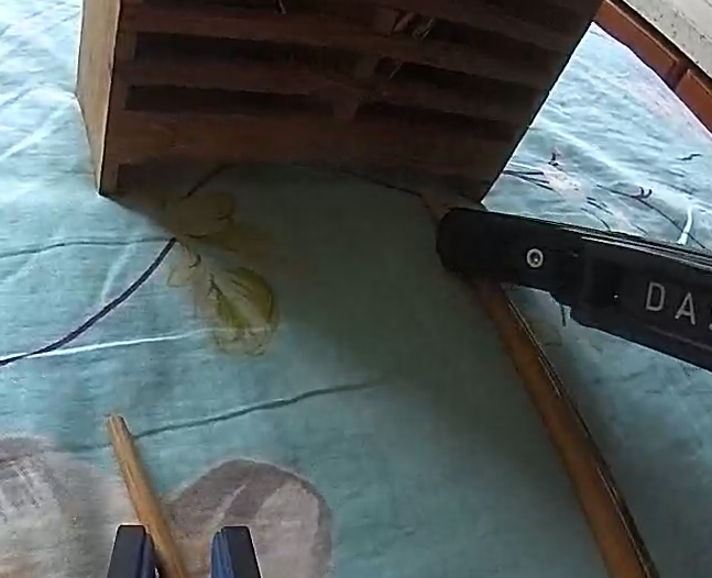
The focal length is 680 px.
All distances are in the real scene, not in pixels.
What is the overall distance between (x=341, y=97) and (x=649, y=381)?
14.0 centimetres

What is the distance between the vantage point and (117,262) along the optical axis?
0.535 ft

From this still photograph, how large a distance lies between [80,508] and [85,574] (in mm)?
14

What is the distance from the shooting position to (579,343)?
218 mm

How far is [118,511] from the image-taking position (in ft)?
0.397

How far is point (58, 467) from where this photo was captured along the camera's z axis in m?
0.122

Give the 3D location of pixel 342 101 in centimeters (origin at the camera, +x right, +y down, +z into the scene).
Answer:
(-0.2, -5.4, 19.2)

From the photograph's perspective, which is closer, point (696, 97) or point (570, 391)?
point (570, 391)

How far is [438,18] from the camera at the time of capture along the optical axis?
7.14 inches

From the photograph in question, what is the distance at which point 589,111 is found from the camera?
1.212 ft

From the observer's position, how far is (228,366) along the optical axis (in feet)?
0.509

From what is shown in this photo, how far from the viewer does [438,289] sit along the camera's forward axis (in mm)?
205

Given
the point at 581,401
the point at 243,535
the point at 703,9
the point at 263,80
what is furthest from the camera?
the point at 703,9

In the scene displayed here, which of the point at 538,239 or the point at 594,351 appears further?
the point at 594,351

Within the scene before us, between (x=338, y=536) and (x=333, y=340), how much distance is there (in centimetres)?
5.4

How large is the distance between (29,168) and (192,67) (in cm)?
5.6

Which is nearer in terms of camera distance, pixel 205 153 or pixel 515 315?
pixel 205 153

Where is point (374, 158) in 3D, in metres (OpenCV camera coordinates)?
(0.007, -0.042, 0.217)

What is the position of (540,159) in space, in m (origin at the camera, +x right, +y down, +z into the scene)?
(0.085, -0.058, 0.296)

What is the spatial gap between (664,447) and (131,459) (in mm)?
167

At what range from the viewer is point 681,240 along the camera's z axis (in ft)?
1.007

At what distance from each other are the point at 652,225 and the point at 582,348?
0.118m

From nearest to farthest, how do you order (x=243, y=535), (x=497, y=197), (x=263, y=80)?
(x=243, y=535) < (x=263, y=80) < (x=497, y=197)
